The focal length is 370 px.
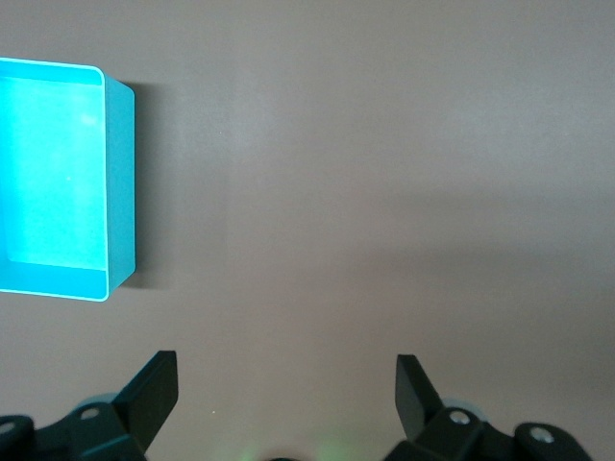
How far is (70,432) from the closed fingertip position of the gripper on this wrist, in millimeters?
85

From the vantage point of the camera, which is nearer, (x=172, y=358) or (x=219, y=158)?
(x=172, y=358)

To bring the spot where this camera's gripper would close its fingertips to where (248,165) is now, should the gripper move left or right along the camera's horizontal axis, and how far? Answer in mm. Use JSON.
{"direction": "left", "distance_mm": 89}

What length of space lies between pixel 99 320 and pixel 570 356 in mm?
829

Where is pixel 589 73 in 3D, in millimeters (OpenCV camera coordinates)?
(424, -245, 561)

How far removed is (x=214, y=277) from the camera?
2.070 ft

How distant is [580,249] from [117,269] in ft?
2.446

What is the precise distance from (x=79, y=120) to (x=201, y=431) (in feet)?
1.905

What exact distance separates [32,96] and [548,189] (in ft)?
2.732

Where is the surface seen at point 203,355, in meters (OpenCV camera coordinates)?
(-0.190, 0.215, 0.658)

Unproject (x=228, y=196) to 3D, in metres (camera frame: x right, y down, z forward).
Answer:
(-0.134, -0.062, 0.605)

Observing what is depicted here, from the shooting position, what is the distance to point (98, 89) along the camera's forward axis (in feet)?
1.892

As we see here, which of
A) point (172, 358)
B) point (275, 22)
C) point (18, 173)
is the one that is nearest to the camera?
point (172, 358)

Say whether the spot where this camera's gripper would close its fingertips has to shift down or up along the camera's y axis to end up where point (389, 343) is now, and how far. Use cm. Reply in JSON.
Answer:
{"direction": "down", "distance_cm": 12.7}

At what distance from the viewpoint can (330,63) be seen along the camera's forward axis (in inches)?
22.24

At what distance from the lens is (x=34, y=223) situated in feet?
2.029

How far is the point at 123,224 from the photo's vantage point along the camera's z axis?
1.889 feet

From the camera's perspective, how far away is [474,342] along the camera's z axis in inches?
25.38

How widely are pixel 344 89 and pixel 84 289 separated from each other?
50.2 centimetres

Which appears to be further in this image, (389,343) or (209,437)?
(209,437)

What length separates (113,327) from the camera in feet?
2.137

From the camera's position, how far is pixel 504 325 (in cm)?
63.8

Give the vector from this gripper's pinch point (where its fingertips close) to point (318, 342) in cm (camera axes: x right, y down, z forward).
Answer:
(2.4, 12.6, 48.5)

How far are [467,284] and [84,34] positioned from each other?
2.386 feet

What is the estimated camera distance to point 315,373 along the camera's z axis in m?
0.661

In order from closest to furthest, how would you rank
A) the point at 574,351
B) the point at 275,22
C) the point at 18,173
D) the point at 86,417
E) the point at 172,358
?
the point at 86,417, the point at 172,358, the point at 275,22, the point at 18,173, the point at 574,351

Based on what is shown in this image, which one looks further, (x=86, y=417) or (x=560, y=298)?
(x=560, y=298)
